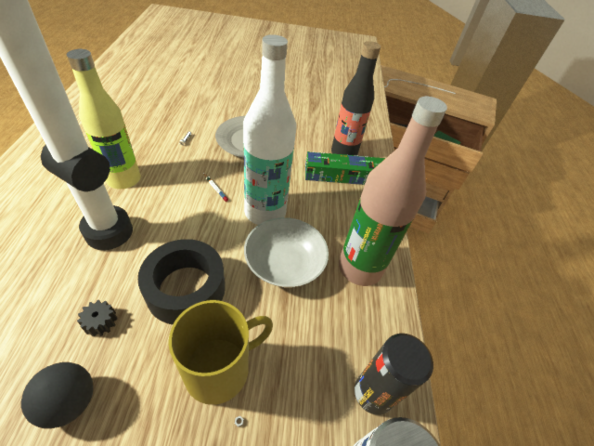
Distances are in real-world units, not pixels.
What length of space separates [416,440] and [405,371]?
0.201 ft

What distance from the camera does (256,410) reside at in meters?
0.434

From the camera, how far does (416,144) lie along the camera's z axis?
38.3cm

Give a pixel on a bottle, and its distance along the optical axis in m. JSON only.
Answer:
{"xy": [269, 138], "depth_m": 0.482}

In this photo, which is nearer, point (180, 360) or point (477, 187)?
point (180, 360)

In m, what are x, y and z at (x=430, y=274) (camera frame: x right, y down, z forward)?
(0.559, 0.216, 1.483)

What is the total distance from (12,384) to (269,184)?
411 millimetres

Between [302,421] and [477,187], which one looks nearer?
[302,421]

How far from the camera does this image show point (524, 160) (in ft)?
6.856

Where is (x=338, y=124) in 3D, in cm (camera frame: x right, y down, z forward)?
(8.4, -20.2, 72.2)

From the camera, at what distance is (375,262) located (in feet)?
1.686

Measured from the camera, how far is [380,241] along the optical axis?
47.6 centimetres

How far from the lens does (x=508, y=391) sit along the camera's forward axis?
47.36 inches

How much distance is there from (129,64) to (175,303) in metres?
0.752

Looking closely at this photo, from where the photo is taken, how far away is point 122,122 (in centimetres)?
57.0

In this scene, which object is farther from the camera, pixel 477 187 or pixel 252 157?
pixel 477 187

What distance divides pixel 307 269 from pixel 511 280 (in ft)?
4.318

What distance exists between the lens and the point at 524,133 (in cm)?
228.4
